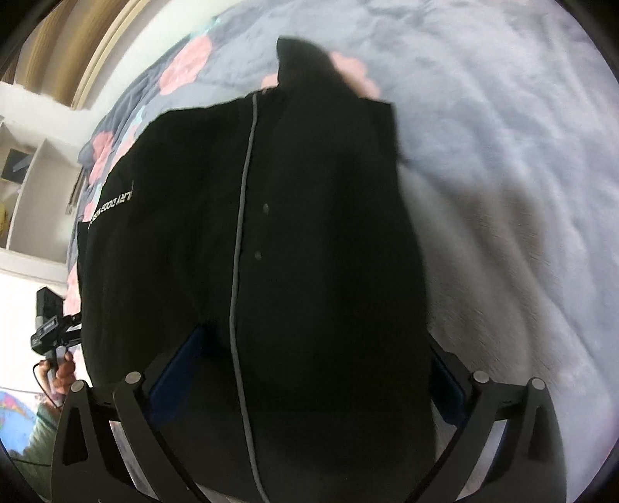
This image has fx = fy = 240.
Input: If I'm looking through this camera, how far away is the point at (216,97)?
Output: Estimated at 9.8 in.
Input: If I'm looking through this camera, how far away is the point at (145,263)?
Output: Estimated at 4.9 in.
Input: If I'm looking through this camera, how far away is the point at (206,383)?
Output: Estimated at 3.8 in.
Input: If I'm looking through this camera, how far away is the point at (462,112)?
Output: Estimated at 4.2 in.
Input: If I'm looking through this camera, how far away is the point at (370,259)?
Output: Estimated at 3.8 in.
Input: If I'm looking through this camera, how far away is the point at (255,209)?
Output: Estimated at 4.7 in.
